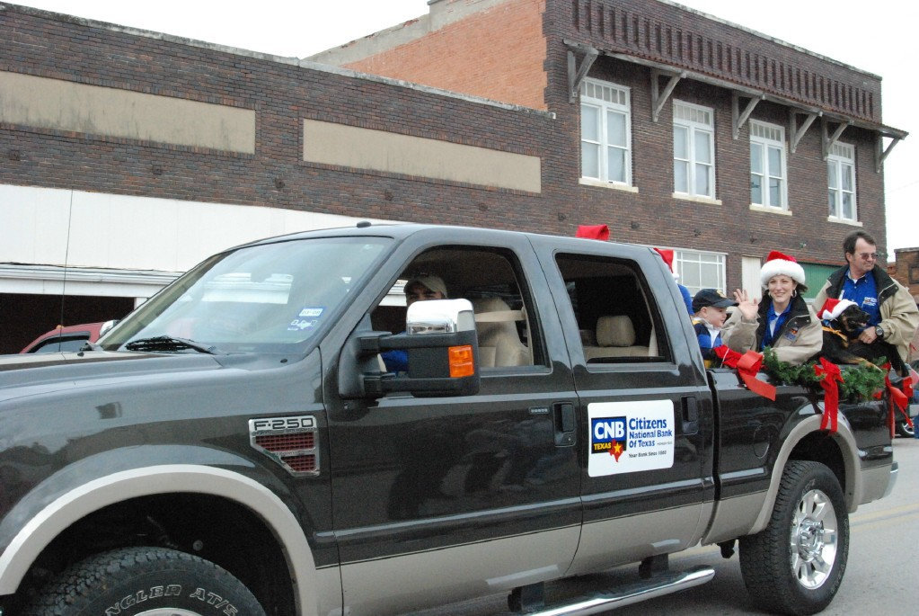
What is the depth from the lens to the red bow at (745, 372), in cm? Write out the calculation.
Opposite edges: (721, 345), (775, 398)
Real span parallel to the image plane: about 40.1 cm
Apparent span = sqrt((775 - 721)^2 + (398 - 345)^2) = 76 px
Focal length: about 1030 px
Depth = focal length * real span / apparent span = 1030 * 40.1 / 76 = 543.5 cm
